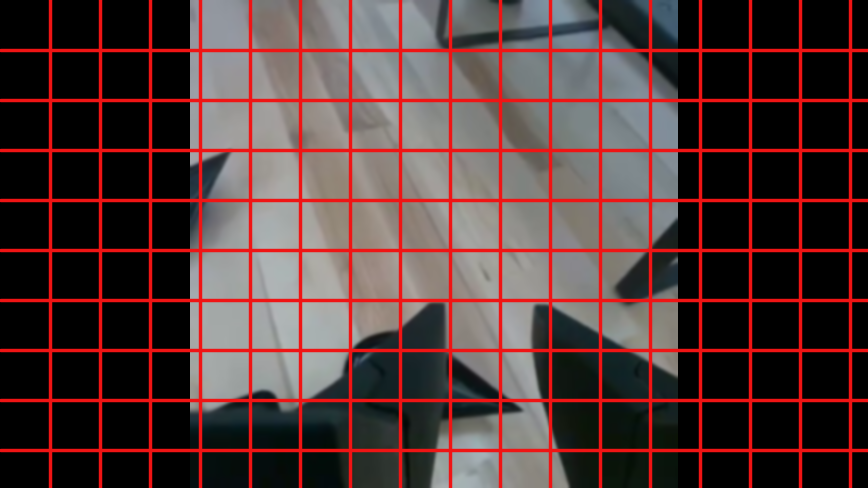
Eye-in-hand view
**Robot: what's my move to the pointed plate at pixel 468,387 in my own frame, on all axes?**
Left by 0.0 in / down by 3.8 in / forward by 3.9 in.

